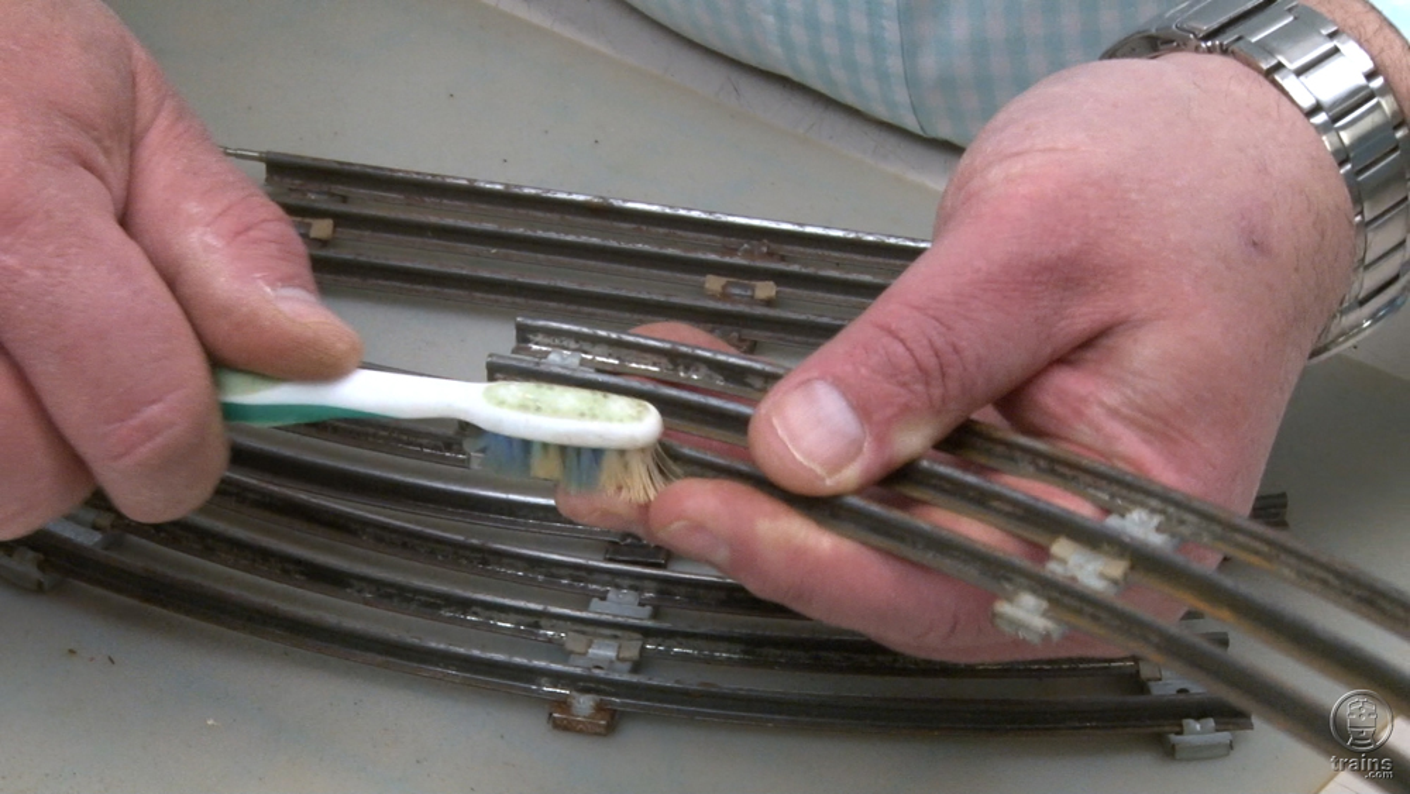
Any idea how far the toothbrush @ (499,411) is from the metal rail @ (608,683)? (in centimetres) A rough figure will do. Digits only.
8

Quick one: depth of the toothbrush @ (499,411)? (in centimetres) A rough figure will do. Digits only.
21

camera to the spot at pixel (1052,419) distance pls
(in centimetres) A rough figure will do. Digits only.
23

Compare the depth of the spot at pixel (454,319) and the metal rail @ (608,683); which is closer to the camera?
metal rail @ (608,683)

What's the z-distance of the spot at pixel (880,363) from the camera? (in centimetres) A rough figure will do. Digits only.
21

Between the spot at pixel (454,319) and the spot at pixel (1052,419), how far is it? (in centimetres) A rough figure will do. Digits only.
16

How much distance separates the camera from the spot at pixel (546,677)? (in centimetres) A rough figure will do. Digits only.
27

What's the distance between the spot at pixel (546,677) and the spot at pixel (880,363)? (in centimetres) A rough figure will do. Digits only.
10

